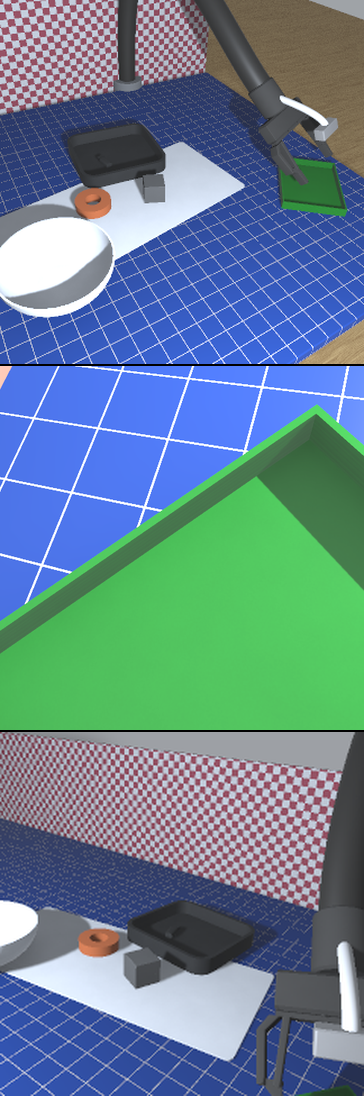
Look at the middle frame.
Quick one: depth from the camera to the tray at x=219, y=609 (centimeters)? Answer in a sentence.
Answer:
The tray at x=219, y=609 is at a depth of 13.4 cm.
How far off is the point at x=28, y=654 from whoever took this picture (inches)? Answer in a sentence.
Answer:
The estimated depth of the point at x=28, y=654 from the camera is 5.4 in.
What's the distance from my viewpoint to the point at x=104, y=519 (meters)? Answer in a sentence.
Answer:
The distance between the lens and the point at x=104, y=519 is 0.156 m.
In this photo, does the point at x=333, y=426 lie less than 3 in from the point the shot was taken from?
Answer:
no
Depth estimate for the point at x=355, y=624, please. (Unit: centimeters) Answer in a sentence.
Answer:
The distance from the camera to the point at x=355, y=624 is 12.7 cm.
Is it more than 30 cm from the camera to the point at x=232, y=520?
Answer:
no
